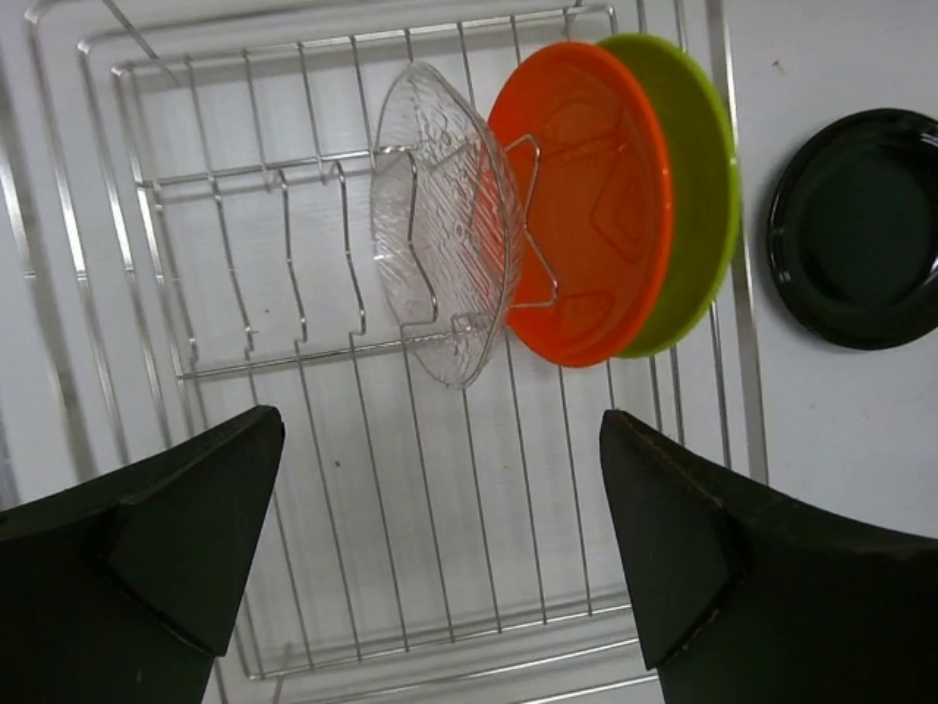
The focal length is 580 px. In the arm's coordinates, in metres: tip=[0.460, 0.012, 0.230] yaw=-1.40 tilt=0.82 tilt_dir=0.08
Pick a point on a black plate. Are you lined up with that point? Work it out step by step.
Black plate: pixel (855, 206)
Going straight down, the gripper lands at: (418, 359)
Gap right in the image: about 0.282 m
Gap up in the image: about 0.100 m
Image right, in the arm's axes = (cos(yaw), sin(yaw)) = (cos(-1.40), sin(-1.40)) = (0.170, -0.985)
Image up, in the arm's axes = (-sin(yaw), cos(yaw)) = (0.985, 0.170)
Move = gap right * image right + gap up * image up = 0.282 * (0.170, -0.985) + 0.100 * (0.985, 0.170) = (0.146, -0.261) m
Goal = tip + move = (0.460, 0.012) + (0.146, -0.261) = (0.606, -0.249) m
Length of the move = sqrt(0.146^2 + (-0.261)^2) = 0.299 m
Lined up (within 0.02 m)? 0.299 >= 0.02, so no
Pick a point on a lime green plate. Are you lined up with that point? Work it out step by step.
Lime green plate: pixel (685, 101)
Going straight down, the gripper lands at: (418, 359)
Gap right in the image: about 0.102 m
Gap up in the image: about 0.112 m
Image right, in the arm's axes = (cos(yaw), sin(yaw)) = (cos(-1.40), sin(-1.40)) = (0.170, -0.985)
Image up, in the arm's axes = (-sin(yaw), cos(yaw)) = (0.985, 0.170)
Move = gap right * image right + gap up * image up = 0.102 * (0.170, -0.985) + 0.112 * (0.985, 0.170) = (0.128, -0.081) m
Goal = tip + move = (0.460, 0.012) + (0.128, -0.081) = (0.588, -0.069) m
Length of the move = sqrt(0.128^2 + (-0.081)^2) = 0.151 m
Lined up (within 0.02 m)? 0.151 >= 0.02, so no
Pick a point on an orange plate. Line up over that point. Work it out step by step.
Orange plate: pixel (601, 206)
Going straight down, the gripper lands at: (418, 359)
Gap right in the image: about 0.077 m
Gap up in the image: about 0.075 m
Image right, in the arm's axes = (cos(yaw), sin(yaw)) = (cos(-1.40), sin(-1.40)) = (0.170, -0.985)
Image up, in the arm's axes = (-sin(yaw), cos(yaw)) = (0.985, 0.170)
Move = gap right * image right + gap up * image up = 0.077 * (0.170, -0.985) + 0.075 * (0.985, 0.170) = (0.087, -0.063) m
Goal = tip + move = (0.460, 0.012) + (0.087, -0.063) = (0.547, -0.051) m
Length of the move = sqrt(0.087^2 + (-0.063)^2) = 0.107 m
Lined up to begin with (within 0.02 m)? 0.107 >= 0.02, so no
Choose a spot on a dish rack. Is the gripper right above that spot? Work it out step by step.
Dish rack: pixel (437, 541)
Going straight down, the gripper lands at: (418, 359)
Gap right in the image: about 0.013 m
Gap up in the image: about -0.121 m
Image right, in the arm's axes = (cos(yaw), sin(yaw)) = (cos(-1.40), sin(-1.40)) = (0.170, -0.985)
Image up, in the arm's axes = (-sin(yaw), cos(yaw)) = (0.985, 0.170)
Move = gap right * image right + gap up * image up = 0.013 * (0.170, -0.985) + (-0.121) * (0.985, 0.170) = (-0.117, -0.033) m
Goal = tip + move = (0.460, 0.012) + (-0.117, -0.033) = (0.343, -0.021) m
Length of the move = sqrt((-0.117)^2 + (-0.033)^2) = 0.122 m
Lined up (within 0.02 m)? 0.122 >= 0.02, so no
